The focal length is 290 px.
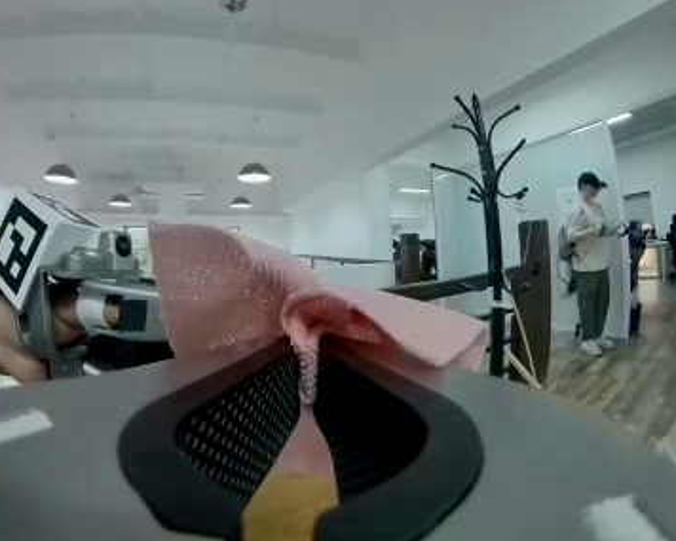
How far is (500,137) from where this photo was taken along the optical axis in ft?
11.65

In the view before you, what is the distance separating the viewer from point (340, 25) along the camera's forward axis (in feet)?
7.96

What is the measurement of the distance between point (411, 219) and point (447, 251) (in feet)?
2.69

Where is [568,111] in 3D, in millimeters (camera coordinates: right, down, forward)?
(2811, -1695, 2563)

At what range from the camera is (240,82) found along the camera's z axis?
127.17 inches

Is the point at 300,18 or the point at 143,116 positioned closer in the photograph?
the point at 300,18

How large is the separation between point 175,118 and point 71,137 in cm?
202.9

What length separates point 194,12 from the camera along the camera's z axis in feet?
6.33

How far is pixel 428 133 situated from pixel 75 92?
185.02 inches

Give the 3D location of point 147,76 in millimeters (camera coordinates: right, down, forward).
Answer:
(-2582, -2473, 2751)

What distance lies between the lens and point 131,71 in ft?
8.43

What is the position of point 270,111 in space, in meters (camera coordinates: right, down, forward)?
(-1.035, -2.426, 3.850)

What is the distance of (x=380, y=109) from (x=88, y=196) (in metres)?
6.14

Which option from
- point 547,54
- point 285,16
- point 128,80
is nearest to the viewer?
point 547,54

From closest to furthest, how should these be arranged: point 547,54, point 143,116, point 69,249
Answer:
point 69,249
point 547,54
point 143,116

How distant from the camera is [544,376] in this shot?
5.842 feet

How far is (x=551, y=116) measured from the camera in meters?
2.78

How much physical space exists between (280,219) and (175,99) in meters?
3.48

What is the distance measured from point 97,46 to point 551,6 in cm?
441.9

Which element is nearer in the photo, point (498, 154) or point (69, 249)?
point (69, 249)

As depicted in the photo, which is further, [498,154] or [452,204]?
[452,204]

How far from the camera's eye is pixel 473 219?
14.195 feet

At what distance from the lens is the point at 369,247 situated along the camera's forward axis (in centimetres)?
403.5
